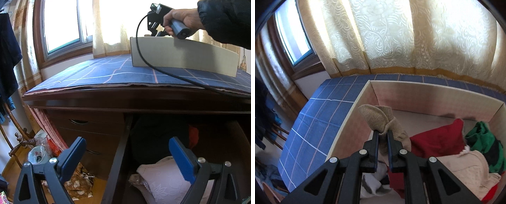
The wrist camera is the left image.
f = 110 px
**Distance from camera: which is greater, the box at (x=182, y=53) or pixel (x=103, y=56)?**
My answer is pixel (x=103, y=56).

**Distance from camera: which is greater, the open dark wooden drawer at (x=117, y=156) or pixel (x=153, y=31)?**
My answer is pixel (x=153, y=31).

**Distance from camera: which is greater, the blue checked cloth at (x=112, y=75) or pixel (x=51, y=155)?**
My answer is pixel (x=51, y=155).

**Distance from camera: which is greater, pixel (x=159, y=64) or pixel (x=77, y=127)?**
My answer is pixel (x=77, y=127).

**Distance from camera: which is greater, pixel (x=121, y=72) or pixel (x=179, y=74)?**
My answer is pixel (x=121, y=72).

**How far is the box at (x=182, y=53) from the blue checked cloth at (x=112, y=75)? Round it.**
Somewhere around 20 cm.

